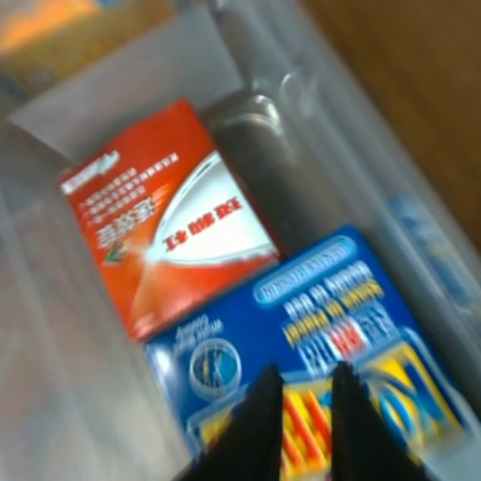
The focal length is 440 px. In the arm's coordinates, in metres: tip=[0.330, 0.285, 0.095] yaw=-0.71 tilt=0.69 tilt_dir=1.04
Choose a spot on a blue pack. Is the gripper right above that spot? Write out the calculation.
Blue pack: at (317, 314)
Going straight down, the gripper lands at: (340, 373)
Error right in the image ≈ -0.006 m
Error up in the image ≈ 0.022 m
Image right, in the arm's axes = (cos(yaw), sin(yaw)) = (cos(-0.71), sin(-0.71)) = (0.758, -0.652)
Image up, in the arm's axes = (-sin(yaw), cos(yaw)) = (0.652, 0.758)
Move = error right * image right + error up * image up = -0.006 * (0.758, -0.652) + 0.022 * (0.652, 0.758) = (0.010, 0.021) m
New position = tip + move = (0.330, 0.285) + (0.010, 0.021) = (0.340, 0.306) m
Distance to move = sqrt(0.010^2 + 0.021^2) = 0.023 m
Lined up (within 0.02 m)? 0.023 >= 0.02, so no
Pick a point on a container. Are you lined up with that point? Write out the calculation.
Container: at (56, 406)
Going straight down, the gripper lands at: (340, 373)
Error right in the image ≈ -0.140 m
Error up in the image ≈ -0.019 m
Image right, in the arm's axes = (cos(yaw), sin(yaw)) = (cos(-0.71), sin(-0.71)) = (0.758, -0.652)
Image up, in the arm's axes = (-sin(yaw), cos(yaw)) = (0.652, 0.758)
Move = error right * image right + error up * image up = -0.140 * (0.758, -0.652) + (-0.019) * (0.652, 0.758) = (-0.119, 0.077) m
New position = tip + move = (0.330, 0.285) + (-0.119, 0.077) = (0.211, 0.362) m
Distance to move = sqrt((-0.119)^2 + 0.077^2) = 0.142 m
Lined up (within 0.02 m)? 0.142 >= 0.02, so no
